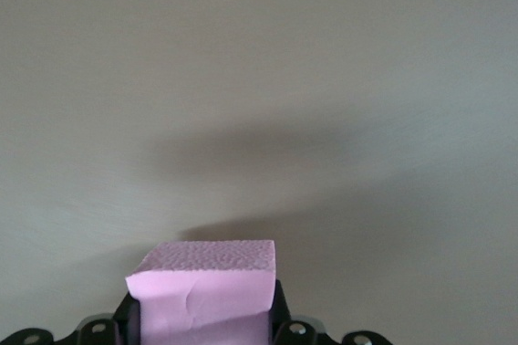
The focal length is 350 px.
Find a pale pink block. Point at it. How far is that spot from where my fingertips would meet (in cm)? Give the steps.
Where the fingertips would meet: pixel (206, 310), depth ≈ 16.4 cm
Pale pink block: pixel (204, 293), depth ≈ 13.6 cm
Ahead = object depth − fingertip depth = 13.6 − 16.4 = -2.8 cm
Right of the fingertips ≈ 0.1 cm
Down from the fingertips ≈ -1.7 cm
Straight-line distance = √(ahead² + right² + down²) = √((-2.8)² + 0.1² + (-1.7)²) = 3.3 cm
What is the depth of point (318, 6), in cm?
23.1
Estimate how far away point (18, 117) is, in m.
0.219
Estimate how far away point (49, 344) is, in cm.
10.7
